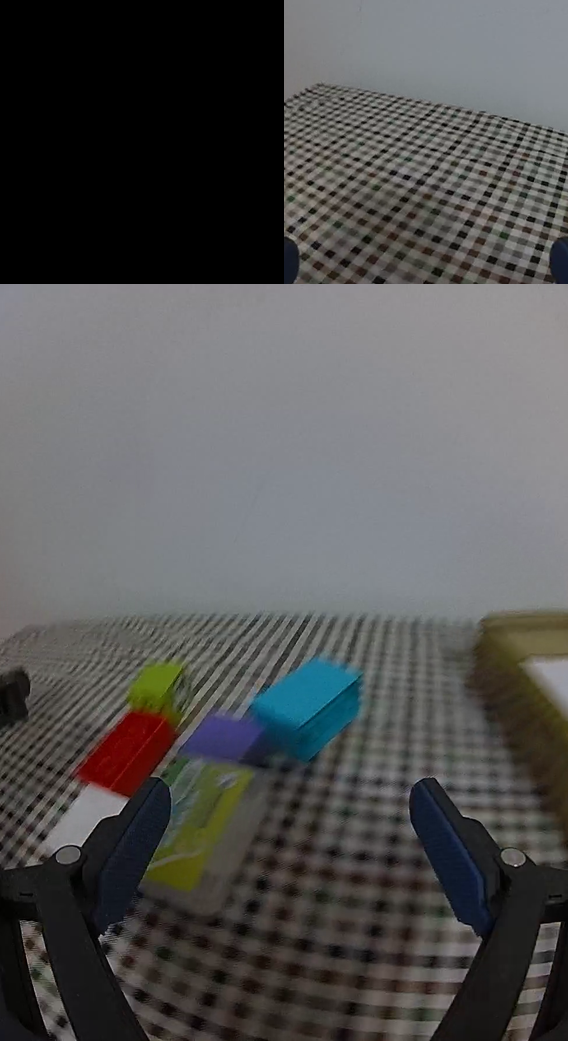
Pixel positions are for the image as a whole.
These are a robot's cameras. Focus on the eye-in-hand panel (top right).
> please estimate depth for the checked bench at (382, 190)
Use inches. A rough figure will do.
about 10 inches
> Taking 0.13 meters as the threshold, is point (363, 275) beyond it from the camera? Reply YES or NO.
YES
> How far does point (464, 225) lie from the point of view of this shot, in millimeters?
about 233 millimeters
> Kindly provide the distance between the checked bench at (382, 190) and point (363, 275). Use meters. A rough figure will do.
about 0.09 meters
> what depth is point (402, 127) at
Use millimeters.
about 361 millimeters
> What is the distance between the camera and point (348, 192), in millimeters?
about 265 millimeters
